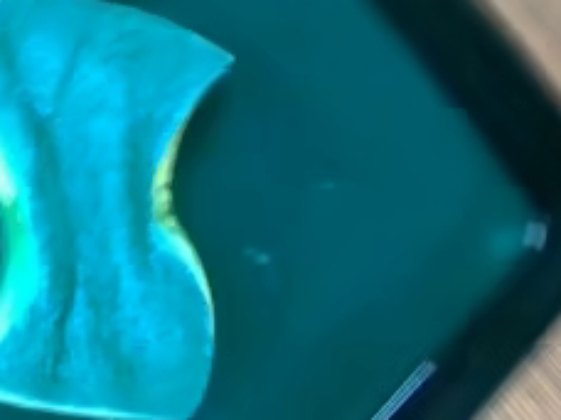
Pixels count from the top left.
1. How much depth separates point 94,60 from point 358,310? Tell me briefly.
About 5.4 cm.
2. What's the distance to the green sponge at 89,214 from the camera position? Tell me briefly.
Looks like 21.0 cm.
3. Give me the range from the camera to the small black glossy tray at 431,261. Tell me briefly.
It's roughly 27.8 cm from the lens.
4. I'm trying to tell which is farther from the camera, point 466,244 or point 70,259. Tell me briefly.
Point 466,244 is the farther one.
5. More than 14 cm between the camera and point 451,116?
Yep.
